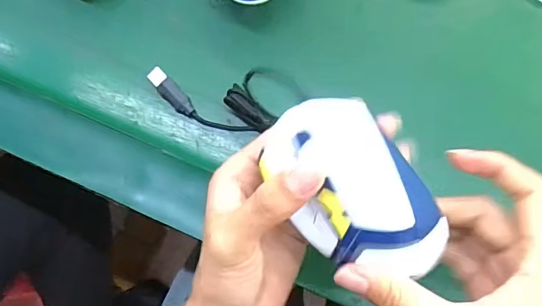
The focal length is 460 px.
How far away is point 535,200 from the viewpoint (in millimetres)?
228

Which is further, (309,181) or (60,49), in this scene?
(60,49)

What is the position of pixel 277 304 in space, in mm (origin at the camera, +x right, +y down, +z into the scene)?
(4, 90, 275)

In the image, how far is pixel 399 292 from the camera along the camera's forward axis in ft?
0.74

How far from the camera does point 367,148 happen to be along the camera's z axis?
0.22 m

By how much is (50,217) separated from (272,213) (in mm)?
486

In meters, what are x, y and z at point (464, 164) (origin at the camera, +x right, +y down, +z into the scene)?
(0.103, 0.006, 0.246)

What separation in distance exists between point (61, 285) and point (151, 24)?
18.38 inches

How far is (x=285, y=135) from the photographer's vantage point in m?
0.23

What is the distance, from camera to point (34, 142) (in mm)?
352

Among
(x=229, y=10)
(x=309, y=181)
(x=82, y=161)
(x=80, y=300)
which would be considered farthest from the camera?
(x=80, y=300)

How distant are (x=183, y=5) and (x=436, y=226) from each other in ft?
0.89

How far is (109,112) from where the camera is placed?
36.3 cm

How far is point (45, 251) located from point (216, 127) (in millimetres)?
389

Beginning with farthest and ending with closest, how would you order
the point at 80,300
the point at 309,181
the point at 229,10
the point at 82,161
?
1. the point at 80,300
2. the point at 229,10
3. the point at 82,161
4. the point at 309,181

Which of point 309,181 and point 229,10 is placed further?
point 229,10

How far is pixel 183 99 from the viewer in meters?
0.36

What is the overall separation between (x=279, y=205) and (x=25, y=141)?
9.51 inches

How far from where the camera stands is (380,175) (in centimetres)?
22.3

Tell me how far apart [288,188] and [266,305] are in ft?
0.30

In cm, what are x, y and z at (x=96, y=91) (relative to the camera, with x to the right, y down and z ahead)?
(-14.0, -5.0, 36.9)

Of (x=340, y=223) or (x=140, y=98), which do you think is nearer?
(x=340, y=223)

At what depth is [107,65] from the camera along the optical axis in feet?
1.22
